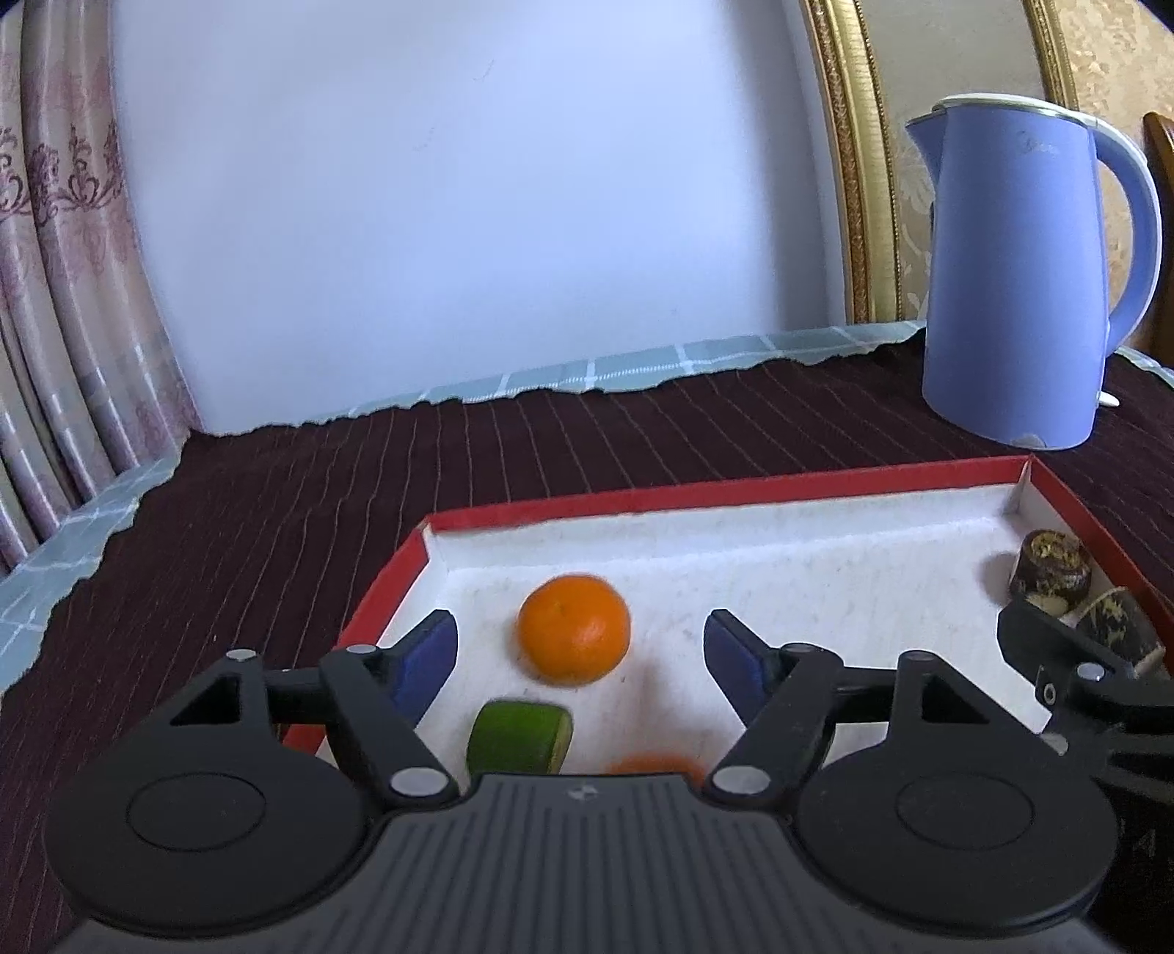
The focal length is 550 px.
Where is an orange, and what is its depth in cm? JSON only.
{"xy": [572, 624], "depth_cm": 19.3}
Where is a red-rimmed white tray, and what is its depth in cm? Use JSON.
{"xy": [874, 564], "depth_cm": 22.4}
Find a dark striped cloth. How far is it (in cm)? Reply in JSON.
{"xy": [258, 548], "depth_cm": 34.3}
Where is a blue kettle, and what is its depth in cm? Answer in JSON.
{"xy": [1021, 326], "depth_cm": 25.6}
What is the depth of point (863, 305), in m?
0.60
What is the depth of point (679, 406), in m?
0.41
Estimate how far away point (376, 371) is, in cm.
87.4
